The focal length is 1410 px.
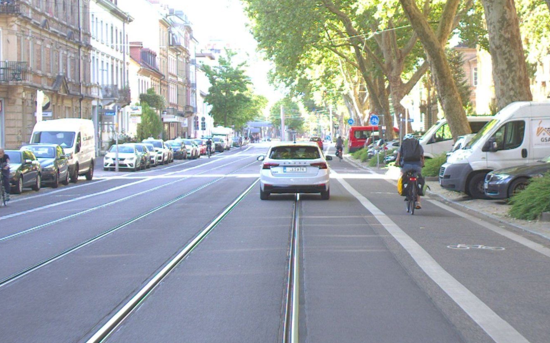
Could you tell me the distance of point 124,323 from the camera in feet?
37.6

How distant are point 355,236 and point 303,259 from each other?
3.90 metres

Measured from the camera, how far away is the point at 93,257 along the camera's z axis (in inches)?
720

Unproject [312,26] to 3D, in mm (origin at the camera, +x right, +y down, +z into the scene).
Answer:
(2053, -7795, 76317)

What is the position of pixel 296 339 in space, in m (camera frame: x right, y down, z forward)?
(0.17, 1.27, 10.79)

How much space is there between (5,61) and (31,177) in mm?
31426

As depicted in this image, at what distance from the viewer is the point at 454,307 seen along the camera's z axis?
12.8 m

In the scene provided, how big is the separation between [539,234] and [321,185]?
1073 centimetres

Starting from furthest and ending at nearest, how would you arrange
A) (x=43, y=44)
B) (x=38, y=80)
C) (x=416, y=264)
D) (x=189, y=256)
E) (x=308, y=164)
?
(x=43, y=44) → (x=38, y=80) → (x=308, y=164) → (x=189, y=256) → (x=416, y=264)

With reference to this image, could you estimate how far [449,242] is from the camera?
2085 centimetres

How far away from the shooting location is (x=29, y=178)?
4485 centimetres

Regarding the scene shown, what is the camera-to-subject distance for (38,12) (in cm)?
7751

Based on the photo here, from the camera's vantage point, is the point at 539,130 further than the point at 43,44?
No

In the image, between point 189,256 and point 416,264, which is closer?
point 416,264

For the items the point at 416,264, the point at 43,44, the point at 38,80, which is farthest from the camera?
the point at 43,44

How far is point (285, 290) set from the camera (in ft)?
46.3

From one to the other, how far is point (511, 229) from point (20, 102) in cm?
5402

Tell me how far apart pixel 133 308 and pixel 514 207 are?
19.8m

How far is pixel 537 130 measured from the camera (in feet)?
113

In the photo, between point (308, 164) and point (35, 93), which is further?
point (35, 93)

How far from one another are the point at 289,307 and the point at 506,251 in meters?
7.40

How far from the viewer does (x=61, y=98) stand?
80.0 metres

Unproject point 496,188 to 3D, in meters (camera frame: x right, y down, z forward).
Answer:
(5.15, 0.41, 32.73)
